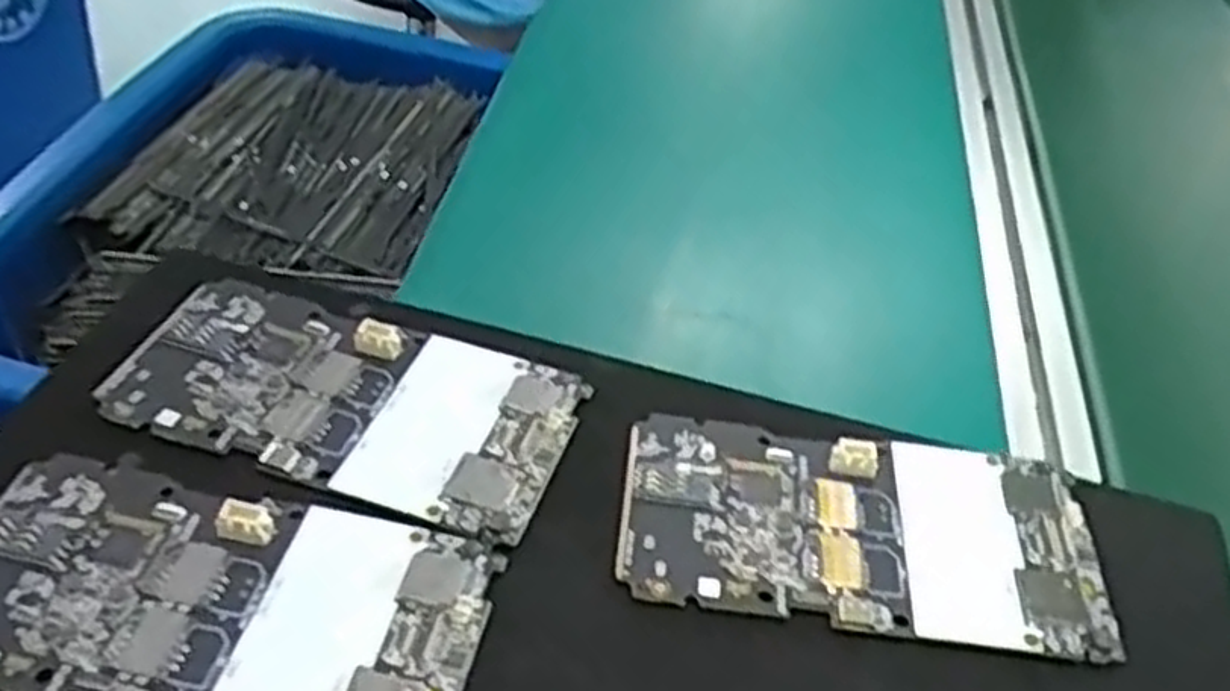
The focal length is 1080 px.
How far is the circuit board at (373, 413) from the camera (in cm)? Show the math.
Edges: (144, 341), (556, 467)
Actual size: about 12.6 cm
Size in the image = sqrt((556 - 144)^2 + (467 - 341)^2) = 431 px
Distance from the camera = focal length * actual size / size in the image = 1080 * 12.6 / 431 = 31.6 cm
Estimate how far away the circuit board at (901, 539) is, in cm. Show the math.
Edges: (620, 504), (1099, 564)
Actual size: about 13.4 cm
Size in the image = sqrt((1099 - 620)^2 + (564 - 504)^2) = 483 px
Distance from the camera = focal length * actual size / size in the image = 1080 * 13.4 / 483 = 30.0 cm
